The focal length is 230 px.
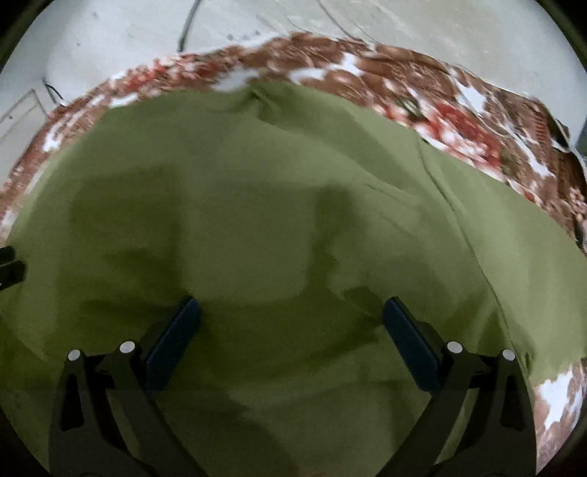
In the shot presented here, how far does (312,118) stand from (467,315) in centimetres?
21.3

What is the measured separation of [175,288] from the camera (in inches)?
4.65

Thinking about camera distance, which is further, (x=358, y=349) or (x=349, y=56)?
(x=349, y=56)

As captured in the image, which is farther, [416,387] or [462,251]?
[462,251]

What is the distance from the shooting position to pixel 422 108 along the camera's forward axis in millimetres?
268

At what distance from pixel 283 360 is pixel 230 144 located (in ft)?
0.49

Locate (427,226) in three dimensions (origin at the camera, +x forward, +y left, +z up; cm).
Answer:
(15.1, -10.4, 1.0)

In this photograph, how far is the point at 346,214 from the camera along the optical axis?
0.15 meters

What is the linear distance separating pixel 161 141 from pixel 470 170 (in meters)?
0.34

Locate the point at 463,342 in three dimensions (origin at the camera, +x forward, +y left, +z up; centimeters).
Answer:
(10.4, -11.1, -6.8)

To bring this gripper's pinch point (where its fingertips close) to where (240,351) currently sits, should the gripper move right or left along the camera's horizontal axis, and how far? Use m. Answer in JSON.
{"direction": "left", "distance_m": 0.029}

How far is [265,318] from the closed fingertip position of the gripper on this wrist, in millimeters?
22

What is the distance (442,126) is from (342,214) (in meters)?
0.27

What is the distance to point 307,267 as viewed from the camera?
13.0 cm

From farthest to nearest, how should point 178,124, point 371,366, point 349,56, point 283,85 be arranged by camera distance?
1. point 349,56
2. point 283,85
3. point 178,124
4. point 371,366

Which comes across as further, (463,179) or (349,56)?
(349,56)

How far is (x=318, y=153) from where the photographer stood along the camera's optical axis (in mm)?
163

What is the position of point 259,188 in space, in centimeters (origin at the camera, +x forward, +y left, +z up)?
(14.5, 2.2, 3.3)

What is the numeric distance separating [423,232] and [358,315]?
0.08 meters

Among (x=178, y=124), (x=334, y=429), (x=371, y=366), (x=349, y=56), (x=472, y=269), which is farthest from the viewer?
(x=349, y=56)

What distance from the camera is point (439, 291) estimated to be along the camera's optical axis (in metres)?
0.13

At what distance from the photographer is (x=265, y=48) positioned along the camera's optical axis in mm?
342

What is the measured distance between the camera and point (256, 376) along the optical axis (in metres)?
0.10

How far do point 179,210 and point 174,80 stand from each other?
39.3 cm

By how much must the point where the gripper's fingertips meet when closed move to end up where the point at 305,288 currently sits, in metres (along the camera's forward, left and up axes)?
(-0.004, -0.006, 0.008)

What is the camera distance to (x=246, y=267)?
12.5cm

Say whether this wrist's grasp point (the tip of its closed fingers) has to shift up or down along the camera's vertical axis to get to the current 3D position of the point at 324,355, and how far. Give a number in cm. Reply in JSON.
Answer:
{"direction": "down", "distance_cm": 2.6}
